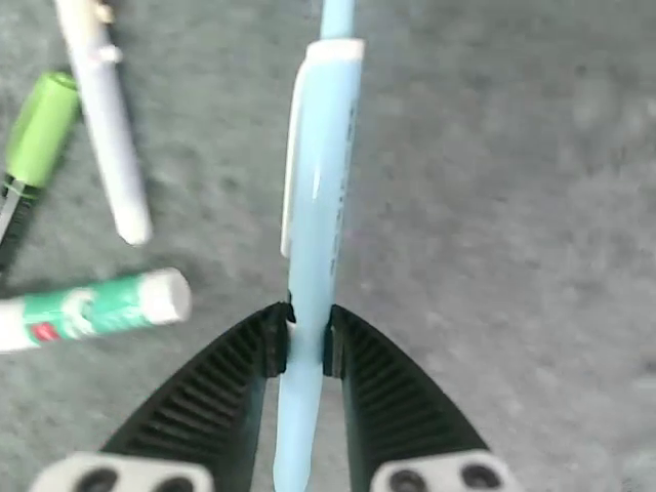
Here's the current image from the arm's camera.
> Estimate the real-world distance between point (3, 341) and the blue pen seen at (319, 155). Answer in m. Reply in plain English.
Straight-line distance, point (3, 341) to the blue pen seen at (319, 155): 0.155 meters.
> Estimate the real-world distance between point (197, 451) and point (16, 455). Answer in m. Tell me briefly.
Straight-line distance, point (197, 451) to point (16, 455): 0.199 meters.
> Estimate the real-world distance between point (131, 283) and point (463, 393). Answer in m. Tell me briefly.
Straight-line distance, point (131, 283) to point (463, 393): 0.151 meters.
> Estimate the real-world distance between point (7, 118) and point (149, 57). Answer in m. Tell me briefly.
Straight-line distance, point (7, 118) to point (149, 57): 0.058 meters.
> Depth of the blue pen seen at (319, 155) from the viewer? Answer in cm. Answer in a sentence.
In camera coordinates, the blue pen seen at (319, 155) has a depth of 10.9 centimeters.
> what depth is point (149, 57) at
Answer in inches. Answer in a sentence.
In camera coordinates, point (149, 57) has a depth of 6.3 inches.
